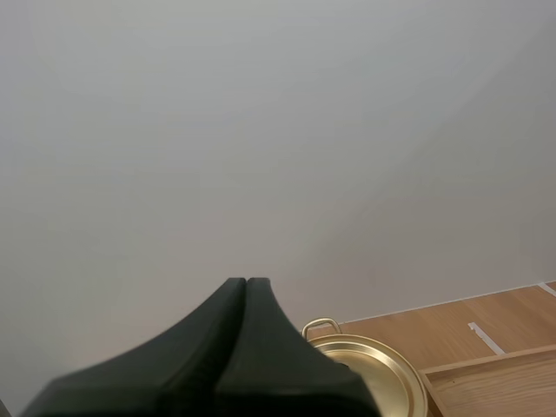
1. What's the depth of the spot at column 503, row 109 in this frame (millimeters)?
479 mm
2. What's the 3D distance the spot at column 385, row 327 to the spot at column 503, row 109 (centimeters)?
37.5 cm
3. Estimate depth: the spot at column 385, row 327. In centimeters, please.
54.9 cm
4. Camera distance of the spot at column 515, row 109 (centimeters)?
48.1 cm
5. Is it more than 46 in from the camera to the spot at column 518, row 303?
No
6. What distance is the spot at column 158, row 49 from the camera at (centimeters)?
41.1 cm
